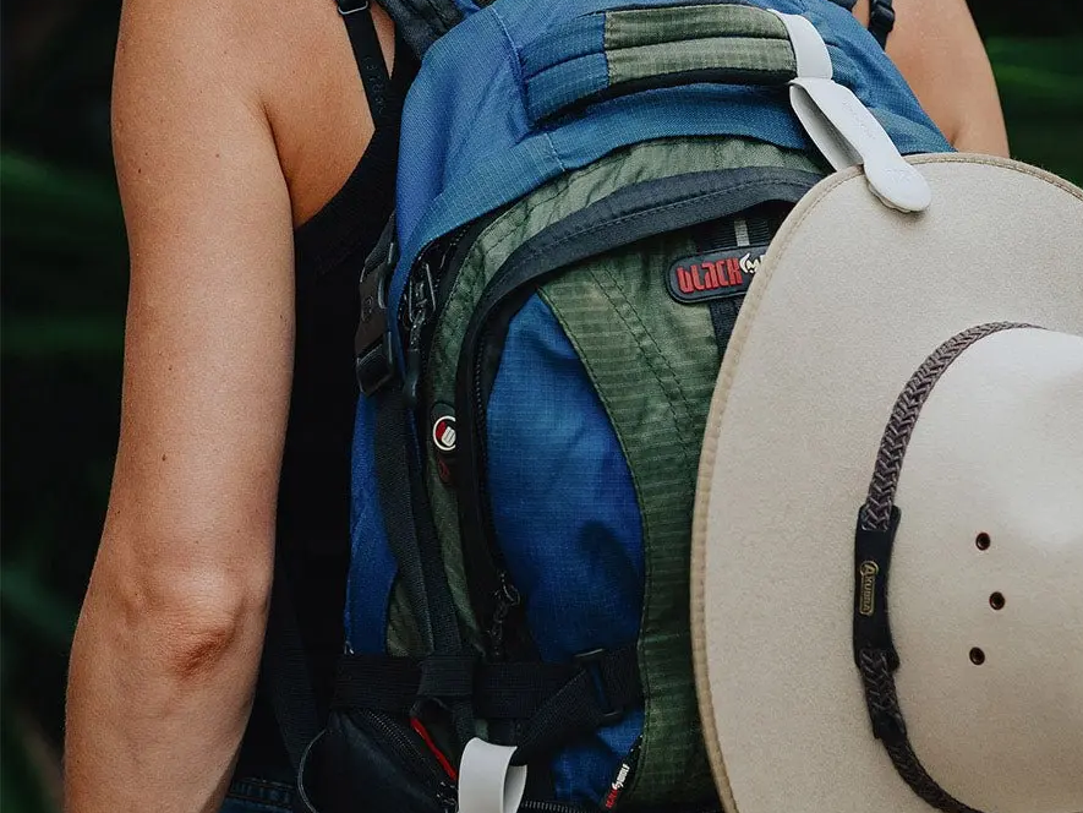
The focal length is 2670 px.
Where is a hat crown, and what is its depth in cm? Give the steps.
Position in the image: (1082, 574)
Endpoints: (1078, 808), (1082, 337)
Apparent span = sqrt((1082 - 1078)**2 + (808 - 337)**2) = 471 px
Physical span ~ 19.8 cm
Distance from the camera = focal length * physical span / apparent span = 2670 * 19.8 / 471 = 112.2 cm
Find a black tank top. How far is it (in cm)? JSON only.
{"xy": [365, 224], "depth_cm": 122.7}
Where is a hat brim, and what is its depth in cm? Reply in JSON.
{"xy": [798, 582], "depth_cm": 112.7}
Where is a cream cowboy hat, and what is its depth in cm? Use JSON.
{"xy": [991, 589], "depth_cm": 110.3}
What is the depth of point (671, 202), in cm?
115.1
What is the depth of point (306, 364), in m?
1.260
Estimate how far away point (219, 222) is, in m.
1.179
